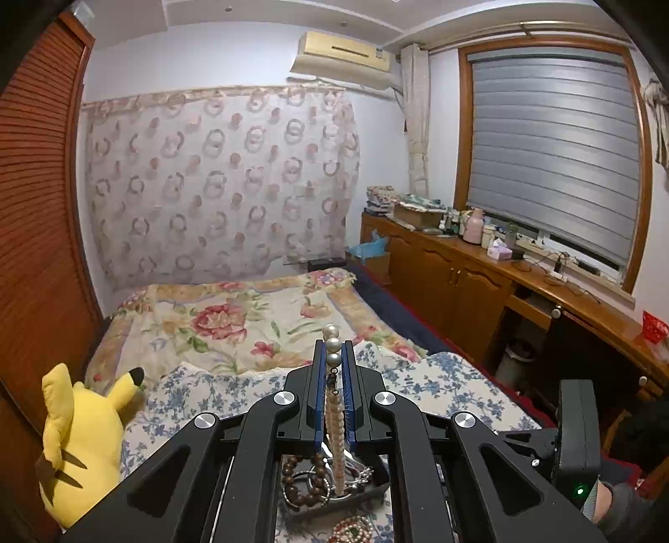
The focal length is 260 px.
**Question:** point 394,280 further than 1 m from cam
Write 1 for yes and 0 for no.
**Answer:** 1

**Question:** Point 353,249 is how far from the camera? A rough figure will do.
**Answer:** 2.1 m

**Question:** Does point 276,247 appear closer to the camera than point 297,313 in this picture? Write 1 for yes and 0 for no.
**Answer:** 0

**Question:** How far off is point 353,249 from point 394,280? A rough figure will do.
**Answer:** 0.4 m

